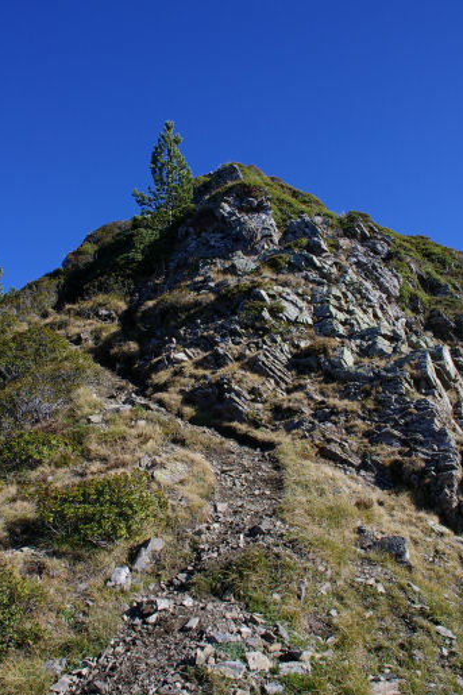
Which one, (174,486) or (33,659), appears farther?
(174,486)

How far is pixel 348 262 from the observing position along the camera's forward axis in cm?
3267

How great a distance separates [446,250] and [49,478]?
50.3m

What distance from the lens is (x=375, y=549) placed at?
36.2 ft

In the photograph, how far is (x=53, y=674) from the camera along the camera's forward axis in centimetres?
661

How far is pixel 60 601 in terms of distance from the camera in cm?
795

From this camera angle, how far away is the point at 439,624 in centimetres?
887

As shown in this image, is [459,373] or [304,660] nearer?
[304,660]

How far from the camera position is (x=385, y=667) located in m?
7.41

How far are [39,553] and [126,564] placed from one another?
1.90 metres

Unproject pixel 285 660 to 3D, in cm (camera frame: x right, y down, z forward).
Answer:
(92, 528, 703)

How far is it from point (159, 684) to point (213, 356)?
16.2m

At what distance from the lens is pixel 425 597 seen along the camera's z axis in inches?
380

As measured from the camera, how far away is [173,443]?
15.9 metres

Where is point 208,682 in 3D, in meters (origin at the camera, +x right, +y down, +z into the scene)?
(-0.34, 5.06, 6.35)

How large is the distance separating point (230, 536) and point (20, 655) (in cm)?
509

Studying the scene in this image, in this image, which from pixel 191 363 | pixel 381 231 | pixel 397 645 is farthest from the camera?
pixel 381 231

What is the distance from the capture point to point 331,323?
24007mm

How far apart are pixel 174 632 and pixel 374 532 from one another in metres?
6.72

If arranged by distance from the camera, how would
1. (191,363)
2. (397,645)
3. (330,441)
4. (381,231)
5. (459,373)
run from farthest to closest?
1. (381,231)
2. (459,373)
3. (191,363)
4. (330,441)
5. (397,645)

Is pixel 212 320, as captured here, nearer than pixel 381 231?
Yes

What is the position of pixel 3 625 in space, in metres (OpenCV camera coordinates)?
(-3.83, 4.65, 7.07)

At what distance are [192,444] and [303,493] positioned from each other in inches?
194
